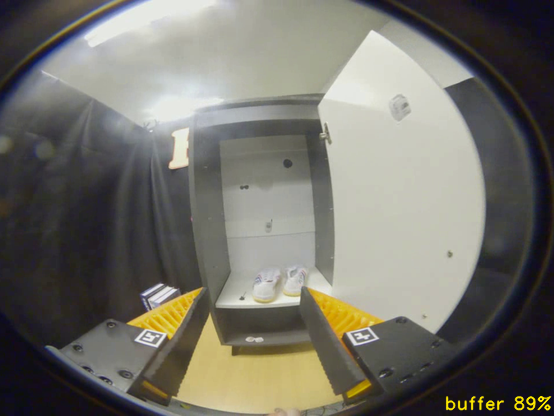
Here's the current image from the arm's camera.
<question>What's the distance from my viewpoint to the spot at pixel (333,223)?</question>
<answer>0.500 m</answer>
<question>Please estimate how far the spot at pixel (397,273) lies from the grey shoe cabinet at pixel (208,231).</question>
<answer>0.454 m</answer>
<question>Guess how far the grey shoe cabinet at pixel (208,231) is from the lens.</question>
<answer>0.489 m</answer>
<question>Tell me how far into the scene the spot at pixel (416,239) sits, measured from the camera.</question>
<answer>0.191 m</answer>
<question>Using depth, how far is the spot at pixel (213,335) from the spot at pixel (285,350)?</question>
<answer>0.322 m</answer>
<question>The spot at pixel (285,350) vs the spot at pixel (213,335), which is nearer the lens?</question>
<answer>the spot at pixel (285,350)</answer>
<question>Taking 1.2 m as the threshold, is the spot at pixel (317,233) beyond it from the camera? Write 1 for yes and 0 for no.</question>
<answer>0</answer>
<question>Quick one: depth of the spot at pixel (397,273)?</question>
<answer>0.225 m</answer>
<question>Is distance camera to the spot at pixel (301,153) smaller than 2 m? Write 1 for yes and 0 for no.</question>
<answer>1</answer>
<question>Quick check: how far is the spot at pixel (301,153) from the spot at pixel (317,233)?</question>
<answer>0.361 m</answer>
